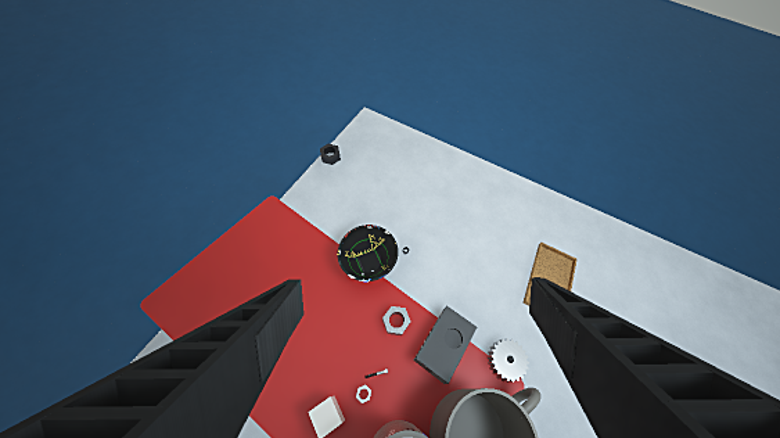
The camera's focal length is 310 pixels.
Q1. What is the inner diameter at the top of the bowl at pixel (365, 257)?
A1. Roughly 7.8 cm

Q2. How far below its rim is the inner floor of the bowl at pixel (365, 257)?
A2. Roughly 3.4 cm

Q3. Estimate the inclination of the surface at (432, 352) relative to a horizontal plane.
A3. Roughly 0 deg

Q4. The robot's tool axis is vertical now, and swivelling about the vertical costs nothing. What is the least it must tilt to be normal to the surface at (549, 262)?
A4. Roughly 0 deg

